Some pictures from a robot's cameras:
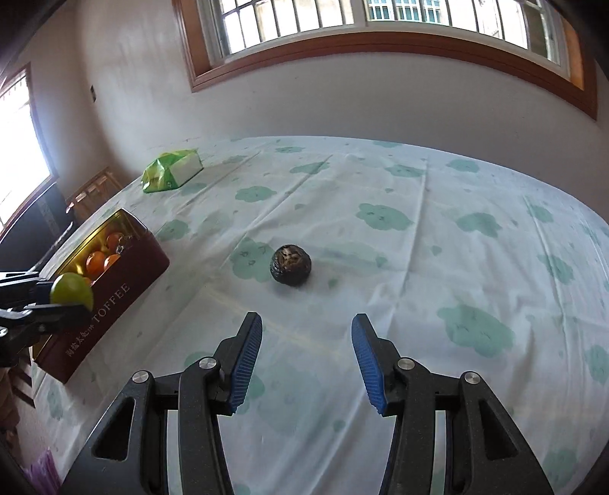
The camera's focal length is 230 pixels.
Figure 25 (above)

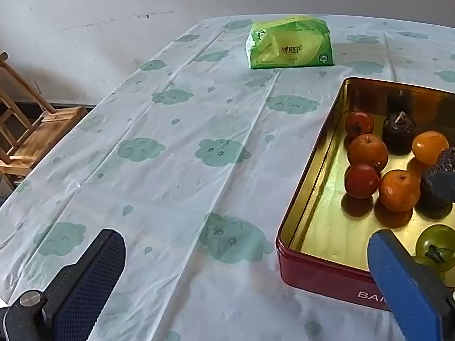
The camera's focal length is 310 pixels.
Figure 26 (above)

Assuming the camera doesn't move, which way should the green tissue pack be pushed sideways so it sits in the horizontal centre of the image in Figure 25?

right

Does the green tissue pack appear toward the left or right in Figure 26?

right

